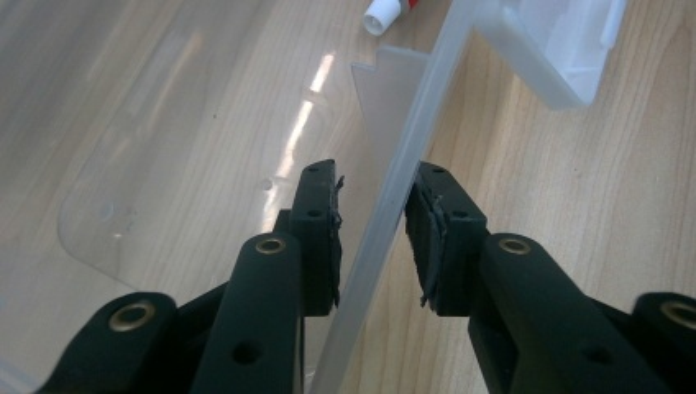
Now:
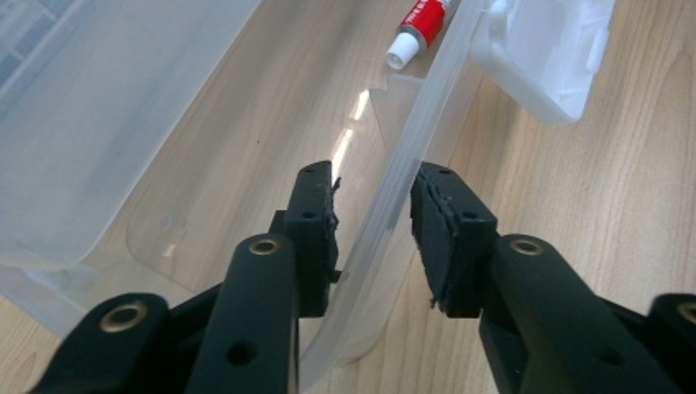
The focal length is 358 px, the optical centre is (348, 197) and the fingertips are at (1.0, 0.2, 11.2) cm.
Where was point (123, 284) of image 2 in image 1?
[58, 285]
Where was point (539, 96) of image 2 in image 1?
[549, 73]
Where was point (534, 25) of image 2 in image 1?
out of view
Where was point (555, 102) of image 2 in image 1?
[566, 81]
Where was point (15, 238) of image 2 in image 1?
out of view
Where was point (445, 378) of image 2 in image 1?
[429, 382]
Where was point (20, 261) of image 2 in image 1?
out of view
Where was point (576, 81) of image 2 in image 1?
[588, 56]
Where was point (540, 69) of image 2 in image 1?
[548, 41]
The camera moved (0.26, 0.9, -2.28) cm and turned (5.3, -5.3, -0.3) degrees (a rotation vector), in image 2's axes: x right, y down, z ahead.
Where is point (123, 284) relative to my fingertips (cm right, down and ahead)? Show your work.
Match in image 1: (58, 285)
Lens distortion: small
Without the rotation = (58, 285) rotated by (-5.3, 5.3, 0.3) degrees = (102, 312)
Parallax in y = 312 - 284 = 28 px
Pixels from centre = 312 - 197 = 115 px
Depth = (focal length * move down - pixels from centre * move ahead) / parallax = (358 * 0.9 - 115 * (-2.28)) / 28 = (322.2 - (-262.2)) / 28 = 584.4 / 28 = 20.9 cm
Right of the camera = (x - centre x) * depth / focal length = (123 - 348) * 20.9 / 358 = -13.1 cm
Down from the camera = (y - centre y) * depth / focal length = (284 - 197) * 20.9 / 358 = 5.1 cm
From the fingertips = (right, down, depth) - fingertips = (-13.1, 5.1, 20.9) - (1.0, 0.2, 11.2) = (-14.1, 4.9, 9.7) cm
Between the fingers? no
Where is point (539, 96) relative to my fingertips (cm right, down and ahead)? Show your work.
Match in image 1: (549, 73)
Lens distortion: small
Without the rotation = (549, 73) rotated by (-5.3, 5.3, 0.3) degrees = (589, 104)
Parallax in x = 589 - 539 = 50 px
Pixels from centre = 589 - 348 = 241 px
Depth = (focal length * move right - pixels from centre * move ahead) / parallax = (358 * 0.26 - 241 * (-2.28)) / 50 = (93.08 - (-549.48)) / 50 = 642.56 / 50 = 12.9 cm
Right of the camera = (x - centre x) * depth / focal length = (539 - 348) * 12.9 / 358 = 6.9 cm
Down from the camera = (y - centre y) * depth / focal length = (96 - 197) * 12.9 / 358 = -3.6 cm
From the fingertips = (right, down, depth) - fingertips = (6.9, -3.6, 12.9) - (1.0, 0.2, 11.2) = (5.9, -3.8, 1.7) cm
Between the fingers? no
